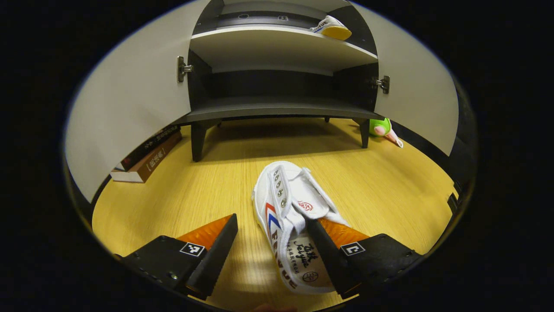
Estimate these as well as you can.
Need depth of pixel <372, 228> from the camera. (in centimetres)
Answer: 14.3
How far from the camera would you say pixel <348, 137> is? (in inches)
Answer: 16.3
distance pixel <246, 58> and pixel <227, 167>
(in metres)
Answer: 0.379
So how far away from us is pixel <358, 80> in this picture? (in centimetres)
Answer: 31.9
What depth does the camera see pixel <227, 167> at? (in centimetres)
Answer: 27.5
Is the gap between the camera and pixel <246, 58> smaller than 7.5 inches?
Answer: no
